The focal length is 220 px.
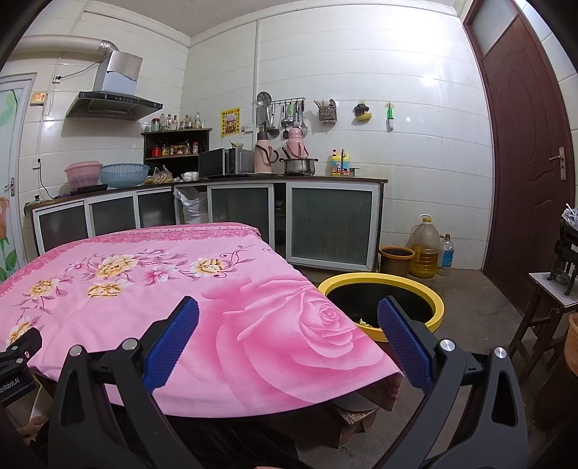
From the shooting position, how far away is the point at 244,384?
17.2 centimetres

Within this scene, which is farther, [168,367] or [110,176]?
[110,176]

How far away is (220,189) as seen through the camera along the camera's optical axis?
67.21 inches

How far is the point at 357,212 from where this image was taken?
1.35m

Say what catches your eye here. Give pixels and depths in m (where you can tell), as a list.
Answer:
- wooden stool (527,319)
- brown pot (396,258): 1.328 m
- brown door (524,144)
- oil jug (426,249): 1.533 m
- yellow-rimmed black bin (439,299): 0.369 m

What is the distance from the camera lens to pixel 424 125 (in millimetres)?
1496

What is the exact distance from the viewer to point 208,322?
254 millimetres

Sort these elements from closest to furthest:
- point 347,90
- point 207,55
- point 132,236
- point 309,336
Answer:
point 309,336 < point 132,236 < point 347,90 < point 207,55

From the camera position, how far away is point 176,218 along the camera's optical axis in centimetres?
193.6

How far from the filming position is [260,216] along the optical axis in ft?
5.38

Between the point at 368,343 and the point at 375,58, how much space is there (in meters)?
2.29

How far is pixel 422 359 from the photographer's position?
0.06 m

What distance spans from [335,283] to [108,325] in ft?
1.49

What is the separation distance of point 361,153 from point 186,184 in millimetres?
1561

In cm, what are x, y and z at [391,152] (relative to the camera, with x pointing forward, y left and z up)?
(167.0, -88.4, 70.8)

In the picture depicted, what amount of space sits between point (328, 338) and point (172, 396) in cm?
18.1

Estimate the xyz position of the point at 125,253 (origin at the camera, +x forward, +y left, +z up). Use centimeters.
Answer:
(50.1, 46.0, -5.2)

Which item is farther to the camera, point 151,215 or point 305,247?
point 151,215
